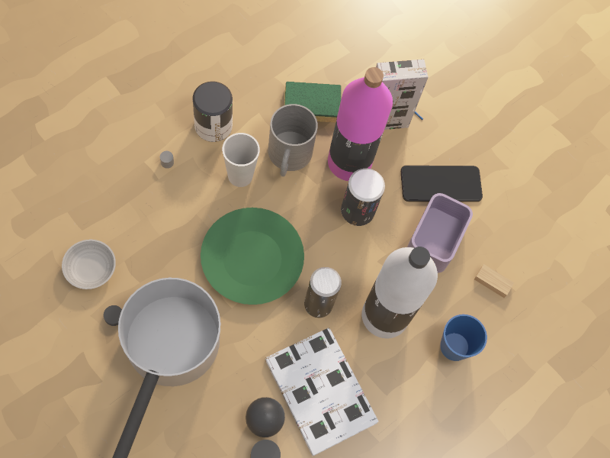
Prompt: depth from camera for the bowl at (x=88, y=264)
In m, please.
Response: 1.55 metres

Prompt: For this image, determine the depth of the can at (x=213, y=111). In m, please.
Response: 1.57 metres

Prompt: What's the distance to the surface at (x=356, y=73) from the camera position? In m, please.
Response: 1.76 metres

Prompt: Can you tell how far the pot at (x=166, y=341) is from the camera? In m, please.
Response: 1.51 metres

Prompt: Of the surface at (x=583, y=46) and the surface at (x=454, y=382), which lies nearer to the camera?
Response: the surface at (x=454, y=382)

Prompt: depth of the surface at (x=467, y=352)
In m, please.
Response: 1.54 metres

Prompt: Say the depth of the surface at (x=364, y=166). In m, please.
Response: 1.61 metres

